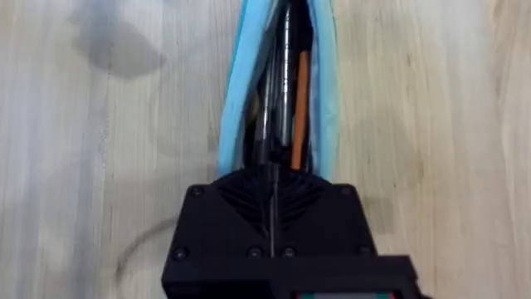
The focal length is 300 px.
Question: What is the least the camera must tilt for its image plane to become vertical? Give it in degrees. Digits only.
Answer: 83

